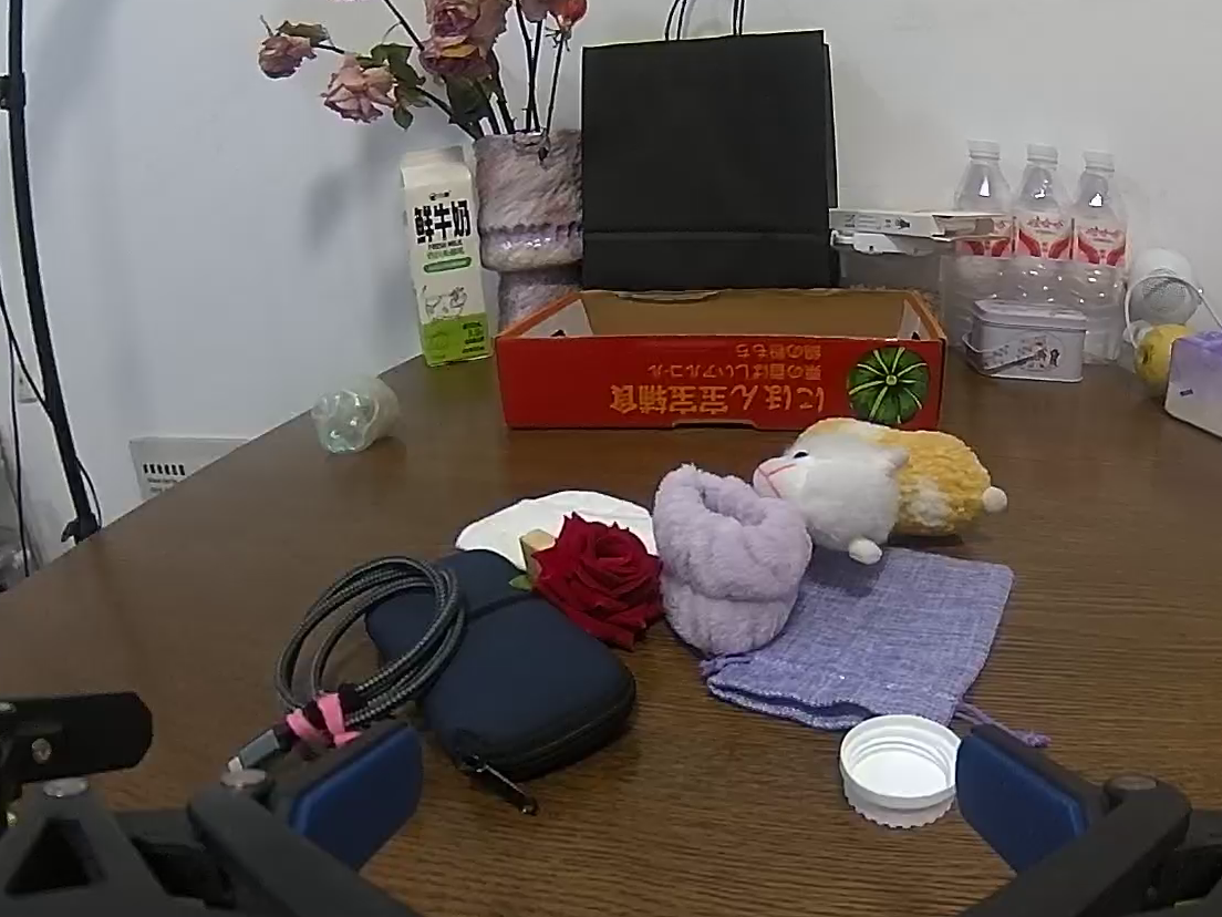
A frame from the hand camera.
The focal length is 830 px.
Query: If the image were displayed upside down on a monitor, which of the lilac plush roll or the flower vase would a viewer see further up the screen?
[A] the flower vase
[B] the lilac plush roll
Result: B
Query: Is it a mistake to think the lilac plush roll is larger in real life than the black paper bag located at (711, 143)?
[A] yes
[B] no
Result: A
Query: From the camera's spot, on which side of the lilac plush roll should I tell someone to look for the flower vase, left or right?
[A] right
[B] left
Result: B
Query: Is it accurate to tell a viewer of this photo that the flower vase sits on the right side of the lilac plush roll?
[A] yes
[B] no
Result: B
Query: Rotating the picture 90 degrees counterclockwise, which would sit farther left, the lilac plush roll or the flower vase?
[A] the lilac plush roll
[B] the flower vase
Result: B
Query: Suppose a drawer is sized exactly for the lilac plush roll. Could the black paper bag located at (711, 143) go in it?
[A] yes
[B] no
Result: B
